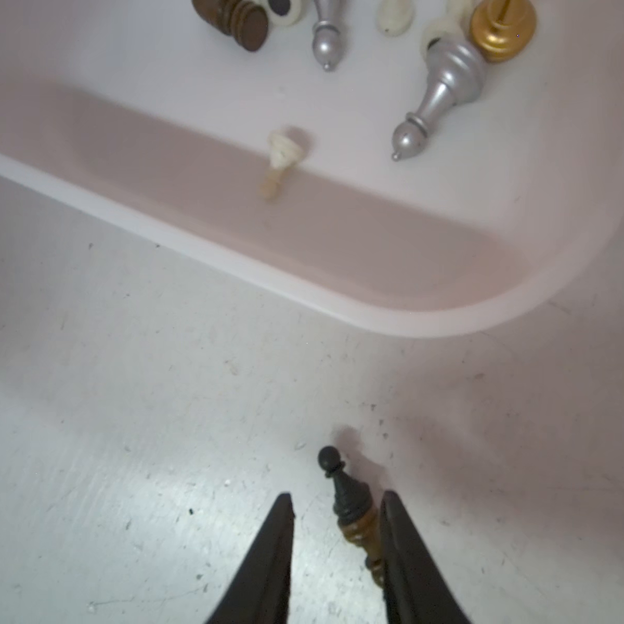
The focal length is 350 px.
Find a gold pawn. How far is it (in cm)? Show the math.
Position in the image: (503, 20)
Edge pixels: (469, 31), (534, 31)
Apparent size = 534 - 469 = 65 px
Actual size ~ 2.5 cm
Depth = focal length * actual size / apparent size = 350 * 2.5 / 65 = 13.5 cm
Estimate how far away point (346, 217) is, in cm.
15.4
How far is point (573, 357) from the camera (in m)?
0.14
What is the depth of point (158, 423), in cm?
15.9
